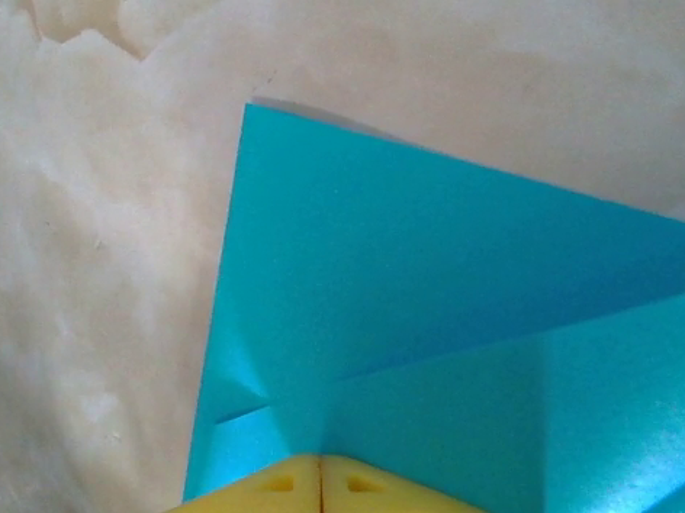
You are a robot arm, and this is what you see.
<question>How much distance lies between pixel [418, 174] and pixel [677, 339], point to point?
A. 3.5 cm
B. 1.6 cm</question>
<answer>A</answer>
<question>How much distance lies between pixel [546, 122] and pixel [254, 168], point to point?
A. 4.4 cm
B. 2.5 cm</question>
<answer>A</answer>
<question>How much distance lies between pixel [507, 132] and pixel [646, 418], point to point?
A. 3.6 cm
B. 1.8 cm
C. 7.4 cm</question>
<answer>A</answer>
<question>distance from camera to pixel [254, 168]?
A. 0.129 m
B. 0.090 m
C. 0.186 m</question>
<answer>B</answer>
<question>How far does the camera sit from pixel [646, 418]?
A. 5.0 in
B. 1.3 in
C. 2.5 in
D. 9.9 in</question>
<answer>C</answer>
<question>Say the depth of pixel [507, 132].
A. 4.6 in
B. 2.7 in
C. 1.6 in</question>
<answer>B</answer>
